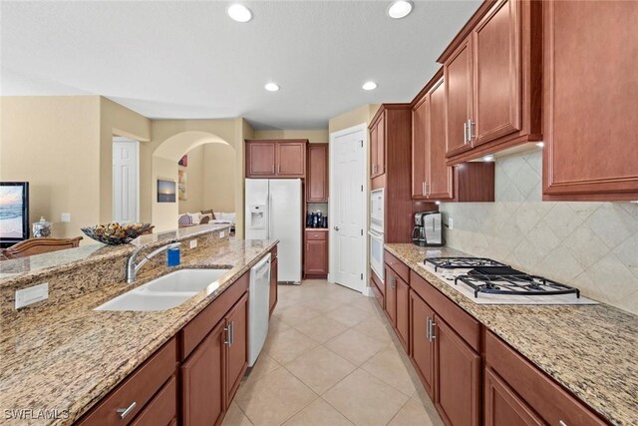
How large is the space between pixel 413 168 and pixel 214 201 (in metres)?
8.26

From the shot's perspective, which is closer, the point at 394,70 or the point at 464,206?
the point at 464,206

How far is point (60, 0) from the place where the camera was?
73.7 inches

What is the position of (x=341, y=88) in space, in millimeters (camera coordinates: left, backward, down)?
(-280, -3230, -1554)

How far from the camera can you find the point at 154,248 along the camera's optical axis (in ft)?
5.81

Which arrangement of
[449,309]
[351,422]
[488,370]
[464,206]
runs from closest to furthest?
[488,370], [449,309], [351,422], [464,206]

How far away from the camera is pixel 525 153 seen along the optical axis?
1.58m

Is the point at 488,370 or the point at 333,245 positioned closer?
the point at 488,370

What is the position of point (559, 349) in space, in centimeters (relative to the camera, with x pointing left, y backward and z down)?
(-72, -78, 41)

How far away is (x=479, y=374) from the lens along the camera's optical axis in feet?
3.50

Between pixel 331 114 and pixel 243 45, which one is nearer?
pixel 243 45

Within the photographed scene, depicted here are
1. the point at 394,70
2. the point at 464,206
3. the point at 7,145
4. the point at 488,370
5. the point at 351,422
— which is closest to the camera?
the point at 488,370

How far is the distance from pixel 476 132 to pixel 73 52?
3583 mm

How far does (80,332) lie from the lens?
35.1 inches

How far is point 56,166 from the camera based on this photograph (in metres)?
3.55

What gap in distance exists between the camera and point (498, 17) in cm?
127

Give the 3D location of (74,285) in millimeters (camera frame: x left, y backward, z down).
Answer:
(1146, -1213, 341)

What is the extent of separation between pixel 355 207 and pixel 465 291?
2.72 meters

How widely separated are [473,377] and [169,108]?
4670mm

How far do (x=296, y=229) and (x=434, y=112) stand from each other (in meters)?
2.76

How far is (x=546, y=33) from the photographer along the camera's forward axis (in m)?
1.04

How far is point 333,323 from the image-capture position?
286cm

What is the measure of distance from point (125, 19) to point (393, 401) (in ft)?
11.3
